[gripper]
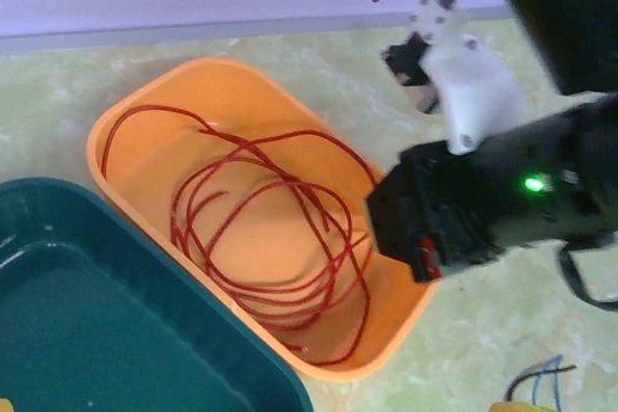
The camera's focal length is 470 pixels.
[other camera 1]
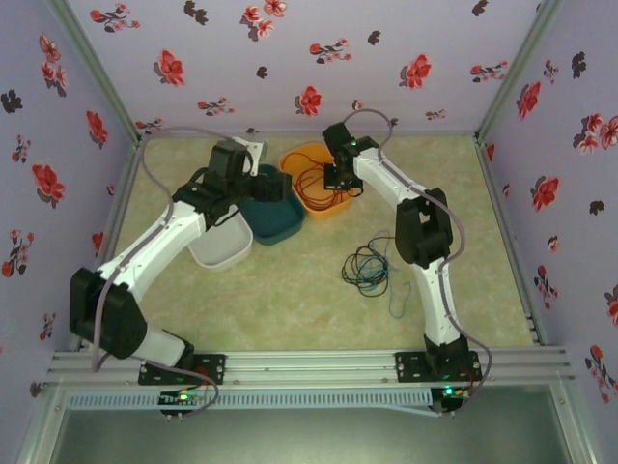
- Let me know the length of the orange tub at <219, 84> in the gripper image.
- about 24.4 cm
